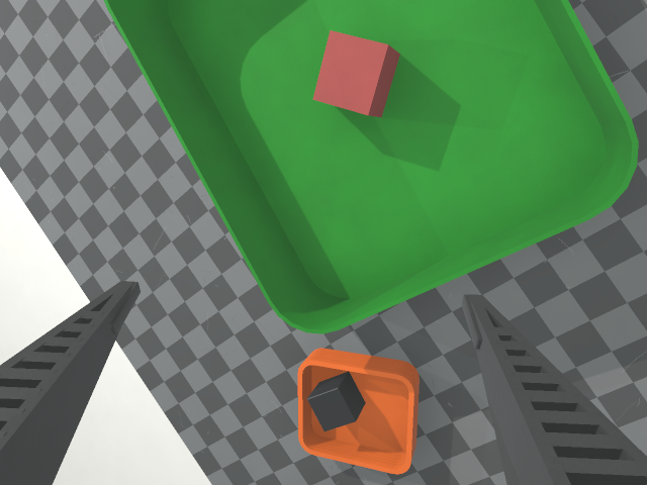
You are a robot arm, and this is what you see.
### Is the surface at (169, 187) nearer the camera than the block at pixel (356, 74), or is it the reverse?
block at pixel (356, 74)

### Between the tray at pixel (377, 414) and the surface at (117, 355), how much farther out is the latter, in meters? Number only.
0.969

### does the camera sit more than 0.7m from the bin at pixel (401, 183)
No

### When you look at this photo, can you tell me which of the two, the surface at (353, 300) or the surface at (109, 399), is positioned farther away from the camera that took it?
surface at (109, 399)

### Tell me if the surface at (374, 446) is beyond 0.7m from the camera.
No

